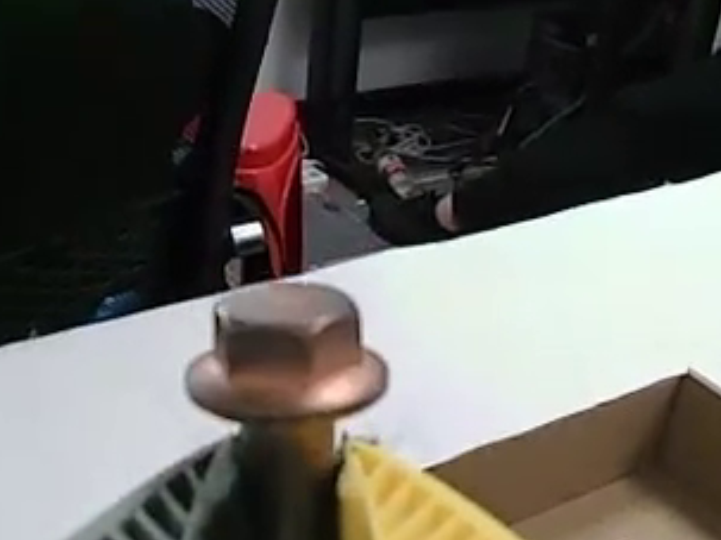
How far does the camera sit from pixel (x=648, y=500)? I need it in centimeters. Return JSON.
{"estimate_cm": 55.0}
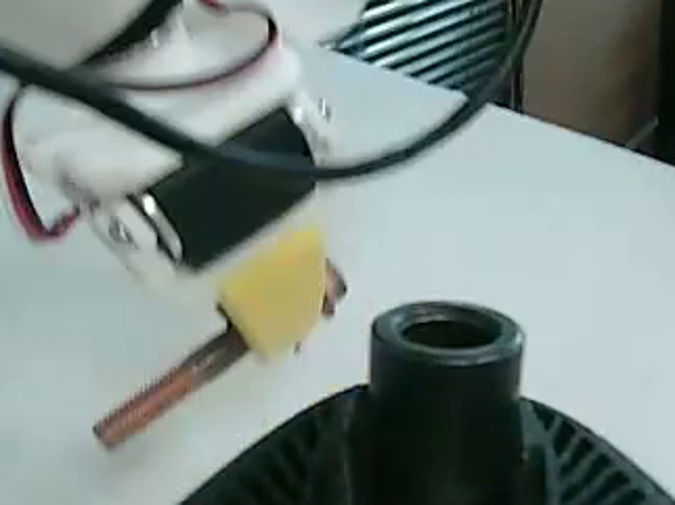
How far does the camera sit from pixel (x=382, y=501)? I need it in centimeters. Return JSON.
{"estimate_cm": 13.0}
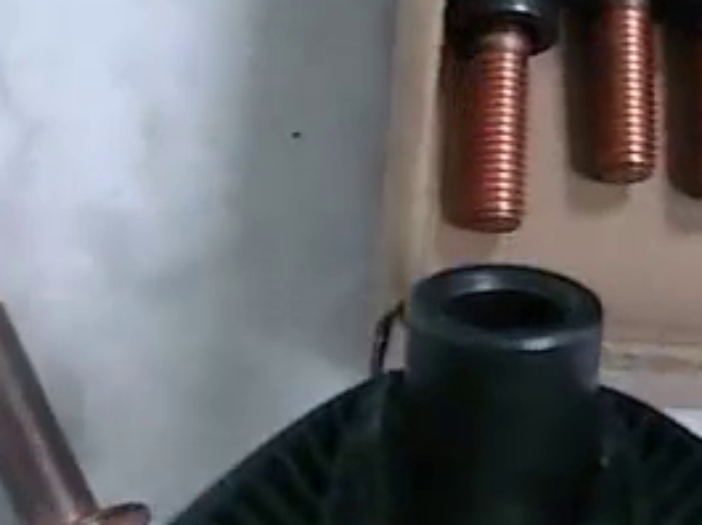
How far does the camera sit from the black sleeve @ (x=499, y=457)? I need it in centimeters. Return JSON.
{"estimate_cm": 11.9}
